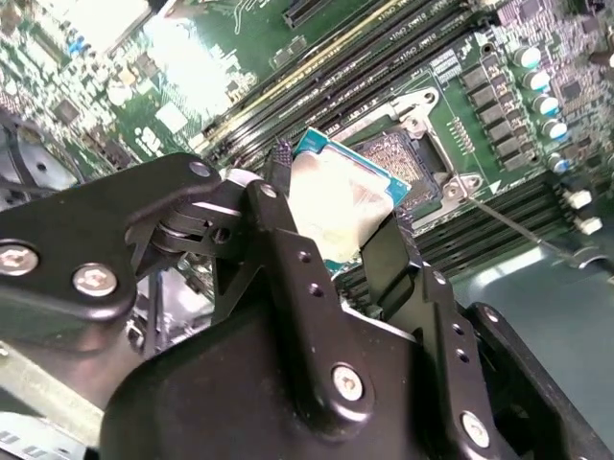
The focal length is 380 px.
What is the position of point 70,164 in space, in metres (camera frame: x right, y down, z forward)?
(-0.137, -0.037, 0.220)

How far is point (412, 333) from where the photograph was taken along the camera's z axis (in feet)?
0.326

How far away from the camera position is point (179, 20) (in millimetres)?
176

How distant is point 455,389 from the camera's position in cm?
7.3

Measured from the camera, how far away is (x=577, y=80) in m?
0.180

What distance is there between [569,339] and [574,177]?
0.081m

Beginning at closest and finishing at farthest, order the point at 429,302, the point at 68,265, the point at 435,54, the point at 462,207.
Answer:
the point at 68,265 → the point at 429,302 → the point at 435,54 → the point at 462,207

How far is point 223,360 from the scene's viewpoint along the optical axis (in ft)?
0.205

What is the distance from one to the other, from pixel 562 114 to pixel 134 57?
215 mm

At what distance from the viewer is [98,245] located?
0.066 m

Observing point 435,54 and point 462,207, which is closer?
point 435,54

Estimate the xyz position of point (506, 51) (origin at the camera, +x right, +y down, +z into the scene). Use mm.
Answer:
(94, -83, 176)

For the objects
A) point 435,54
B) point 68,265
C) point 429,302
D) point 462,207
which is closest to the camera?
point 68,265

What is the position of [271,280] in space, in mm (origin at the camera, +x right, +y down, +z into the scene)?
(-7, 11, 82)

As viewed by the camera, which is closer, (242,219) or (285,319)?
(285,319)

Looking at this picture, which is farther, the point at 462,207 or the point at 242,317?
the point at 462,207

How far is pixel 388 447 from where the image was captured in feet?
0.206

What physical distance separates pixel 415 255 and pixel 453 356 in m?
0.052

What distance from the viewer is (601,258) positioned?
0.204 metres

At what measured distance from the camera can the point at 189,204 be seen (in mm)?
96

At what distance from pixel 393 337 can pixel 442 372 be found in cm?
1.4

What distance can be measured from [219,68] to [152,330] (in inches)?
5.83
